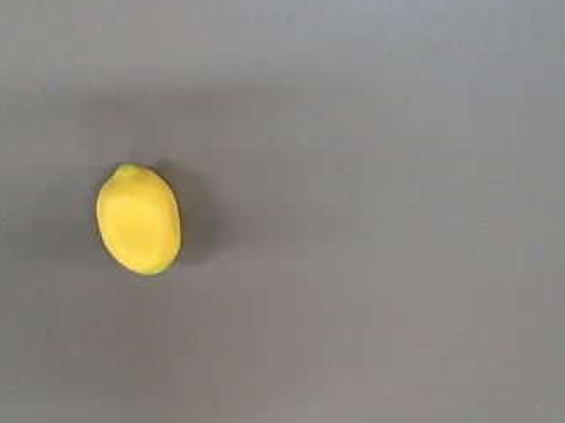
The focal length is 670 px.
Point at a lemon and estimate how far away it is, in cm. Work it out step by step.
Pixel: (139, 220)
Endpoints: (125, 164), (153, 276)
Apparent span = √((153 - 125)² + (276 - 164)²) = 115 px
Physical span ≈ 9.1 cm
Depth = focal length × physical span / apparent span = 670 × 9.1 / 115 = 53.0 cm
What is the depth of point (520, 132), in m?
0.537
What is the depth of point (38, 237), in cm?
58.1
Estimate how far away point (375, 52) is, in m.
0.523
